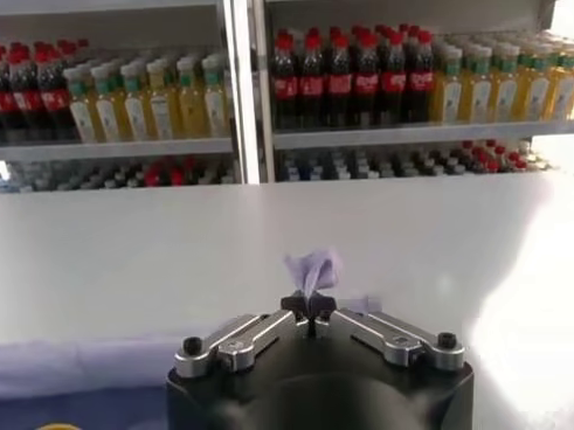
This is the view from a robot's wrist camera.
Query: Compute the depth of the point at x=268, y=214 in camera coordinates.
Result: about 46 cm
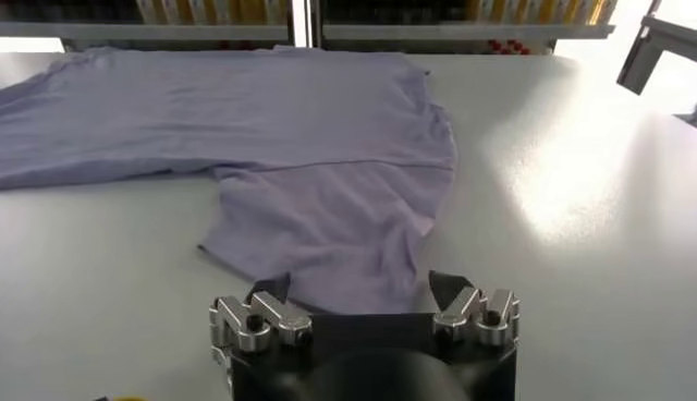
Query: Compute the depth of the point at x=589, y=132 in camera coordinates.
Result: about 41 cm
